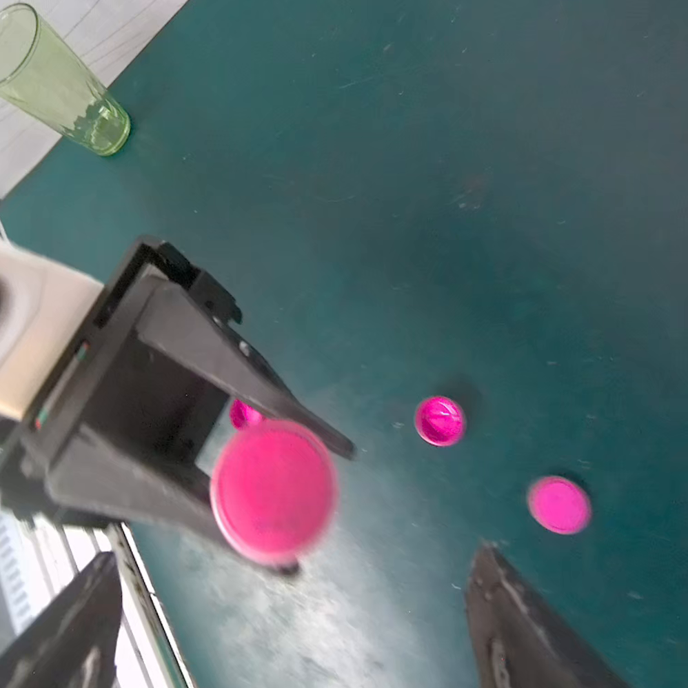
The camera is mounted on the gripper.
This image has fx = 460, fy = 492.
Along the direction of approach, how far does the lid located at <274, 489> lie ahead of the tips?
~0.9 inches
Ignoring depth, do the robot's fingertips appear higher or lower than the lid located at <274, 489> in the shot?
lower
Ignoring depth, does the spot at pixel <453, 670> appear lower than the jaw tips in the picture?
yes
